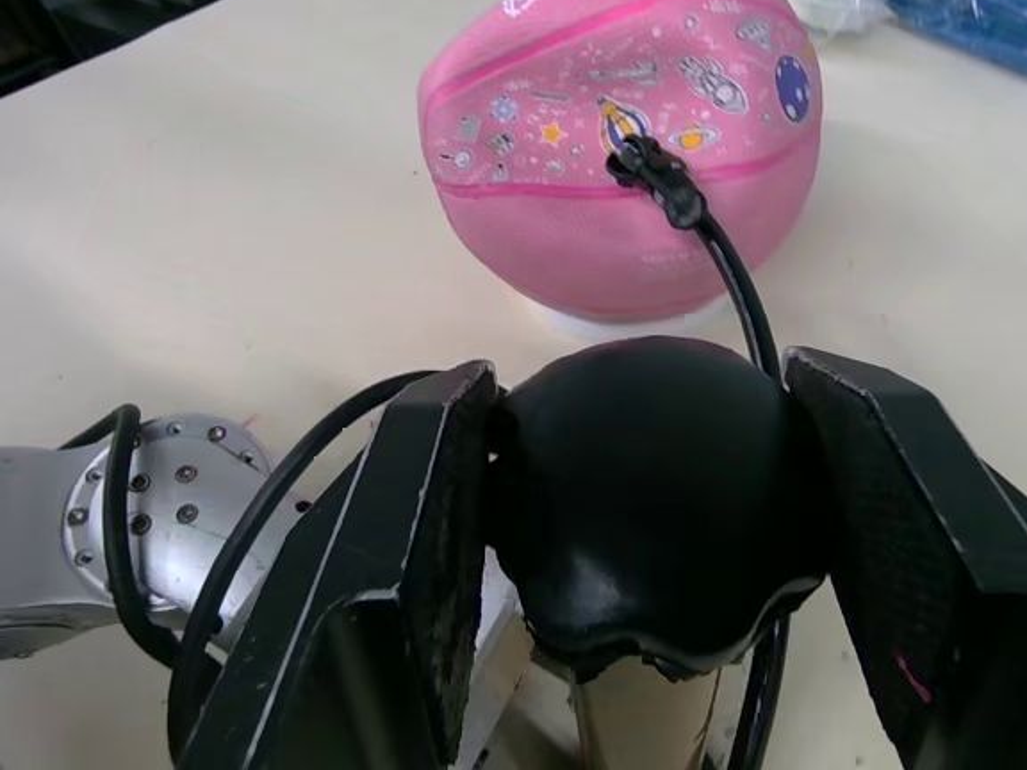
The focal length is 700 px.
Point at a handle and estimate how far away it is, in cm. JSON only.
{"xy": [649, 503], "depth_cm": 7.5}
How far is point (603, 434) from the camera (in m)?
0.083
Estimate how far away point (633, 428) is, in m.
0.082
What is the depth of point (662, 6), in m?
0.237
